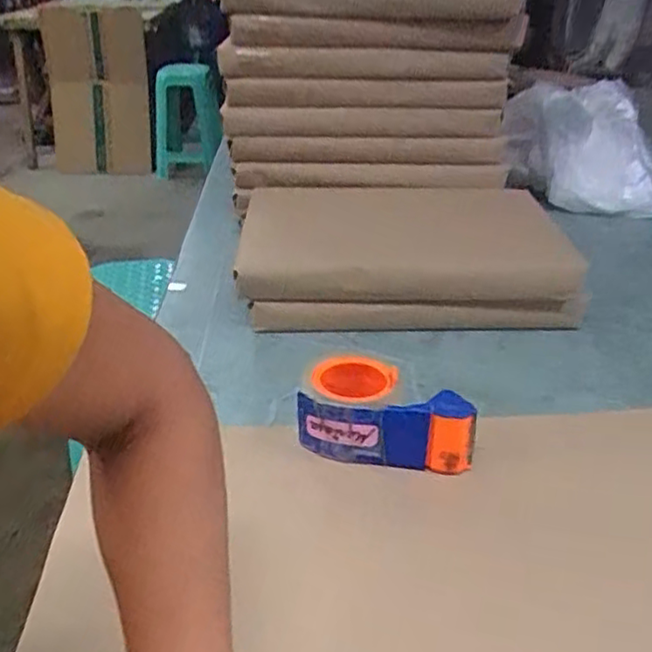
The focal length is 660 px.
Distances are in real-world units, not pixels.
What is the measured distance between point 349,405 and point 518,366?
0.242m

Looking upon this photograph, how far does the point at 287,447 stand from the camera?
0.603 m

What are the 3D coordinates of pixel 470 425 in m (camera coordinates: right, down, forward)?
(0.119, 0.082, 0.546)

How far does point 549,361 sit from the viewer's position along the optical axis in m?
0.729

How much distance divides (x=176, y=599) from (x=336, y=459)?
0.939ft

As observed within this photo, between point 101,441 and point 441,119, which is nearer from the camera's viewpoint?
point 101,441

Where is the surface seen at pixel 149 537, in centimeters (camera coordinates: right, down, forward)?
(-8.5, 10.2, 32.0)

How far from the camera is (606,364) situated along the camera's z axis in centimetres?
73.6

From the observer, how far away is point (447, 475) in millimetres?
571

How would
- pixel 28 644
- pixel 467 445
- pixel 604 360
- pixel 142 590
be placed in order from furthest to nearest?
pixel 604 360 > pixel 467 445 > pixel 28 644 > pixel 142 590

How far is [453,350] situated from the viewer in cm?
75.1

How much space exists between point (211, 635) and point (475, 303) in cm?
56.0

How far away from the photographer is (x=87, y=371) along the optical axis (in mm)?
324

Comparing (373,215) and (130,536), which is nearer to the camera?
(130,536)

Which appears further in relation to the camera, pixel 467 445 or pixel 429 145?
pixel 429 145

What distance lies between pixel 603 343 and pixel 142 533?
63.6cm

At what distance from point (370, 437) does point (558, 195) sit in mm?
837

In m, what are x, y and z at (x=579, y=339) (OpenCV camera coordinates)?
(0.306, 0.016, 0.801)

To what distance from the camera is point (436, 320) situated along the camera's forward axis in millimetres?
805

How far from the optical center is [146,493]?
1.057ft

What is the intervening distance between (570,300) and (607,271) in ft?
1.145

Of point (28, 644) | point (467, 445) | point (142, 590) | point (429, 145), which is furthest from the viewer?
point (429, 145)

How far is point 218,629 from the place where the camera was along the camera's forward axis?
0.316 metres
